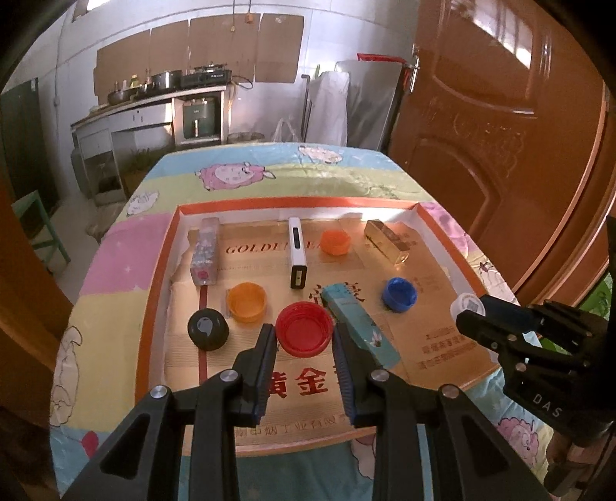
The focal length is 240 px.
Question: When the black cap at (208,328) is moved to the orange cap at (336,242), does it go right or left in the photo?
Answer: right

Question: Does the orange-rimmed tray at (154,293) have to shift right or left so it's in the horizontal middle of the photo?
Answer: right

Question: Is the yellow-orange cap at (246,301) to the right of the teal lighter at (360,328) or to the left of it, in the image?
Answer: left

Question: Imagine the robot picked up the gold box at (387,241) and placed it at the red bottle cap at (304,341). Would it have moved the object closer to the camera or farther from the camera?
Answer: closer

